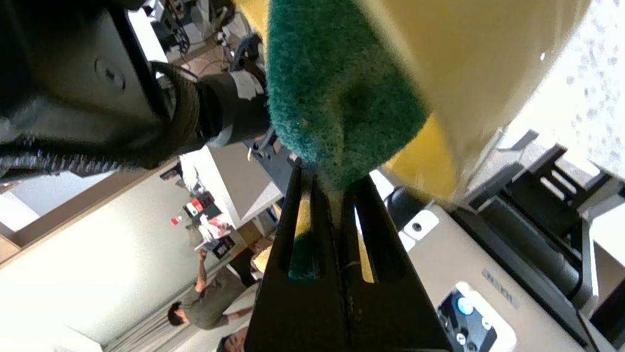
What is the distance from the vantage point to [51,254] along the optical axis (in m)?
3.191

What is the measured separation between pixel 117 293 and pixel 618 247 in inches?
160.65

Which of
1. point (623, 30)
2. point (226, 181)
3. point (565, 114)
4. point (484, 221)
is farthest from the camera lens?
point (226, 181)

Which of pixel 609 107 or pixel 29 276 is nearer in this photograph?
pixel 609 107

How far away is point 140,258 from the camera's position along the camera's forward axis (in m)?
3.804

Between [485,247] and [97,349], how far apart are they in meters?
4.631

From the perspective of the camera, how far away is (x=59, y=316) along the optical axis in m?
3.532

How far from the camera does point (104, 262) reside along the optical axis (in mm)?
3564

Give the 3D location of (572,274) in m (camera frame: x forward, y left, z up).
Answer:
(0.448, -0.289, -0.109)

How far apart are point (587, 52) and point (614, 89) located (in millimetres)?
19

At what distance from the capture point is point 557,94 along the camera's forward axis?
18.9cm

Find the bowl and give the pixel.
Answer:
(479, 31)

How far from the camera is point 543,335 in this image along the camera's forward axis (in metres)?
0.337

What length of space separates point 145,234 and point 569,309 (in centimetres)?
385.2

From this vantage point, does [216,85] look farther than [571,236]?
No

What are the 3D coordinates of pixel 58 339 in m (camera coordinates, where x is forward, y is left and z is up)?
(3.465, 2.354, -1.511)

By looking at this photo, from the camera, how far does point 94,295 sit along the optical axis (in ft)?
12.015

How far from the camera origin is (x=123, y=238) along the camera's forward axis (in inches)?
141.16

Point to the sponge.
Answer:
(333, 80)
